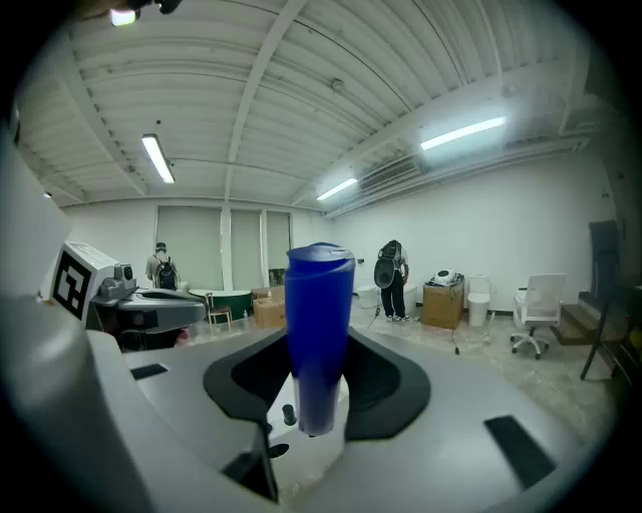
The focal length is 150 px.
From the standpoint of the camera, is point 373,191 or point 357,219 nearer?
point 373,191

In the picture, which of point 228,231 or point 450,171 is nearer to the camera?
point 450,171

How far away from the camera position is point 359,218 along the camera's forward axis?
4.27 m

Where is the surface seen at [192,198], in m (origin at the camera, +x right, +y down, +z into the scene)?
(-3.100, -1.295, 2.877)

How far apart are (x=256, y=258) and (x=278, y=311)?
1.91 metres

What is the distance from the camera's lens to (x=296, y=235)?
4436 mm

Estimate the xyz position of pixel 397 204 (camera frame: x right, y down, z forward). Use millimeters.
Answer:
(1817, -1137, 3289)

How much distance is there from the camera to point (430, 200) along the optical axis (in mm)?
2637

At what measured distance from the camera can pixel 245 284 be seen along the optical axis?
3.67 m

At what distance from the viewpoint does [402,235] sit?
3.22 metres

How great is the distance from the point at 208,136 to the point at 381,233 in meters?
3.98

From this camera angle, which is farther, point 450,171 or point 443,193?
point 443,193

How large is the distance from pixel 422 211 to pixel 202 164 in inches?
173.81

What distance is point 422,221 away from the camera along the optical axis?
282.3 centimetres

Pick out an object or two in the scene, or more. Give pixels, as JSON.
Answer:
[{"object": "small dark knob", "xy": [288, 414]}, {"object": "bottle", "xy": [318, 331]}]

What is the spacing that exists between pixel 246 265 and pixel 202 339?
2126 millimetres

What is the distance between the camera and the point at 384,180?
2.80 m

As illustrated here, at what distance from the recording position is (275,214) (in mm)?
4235
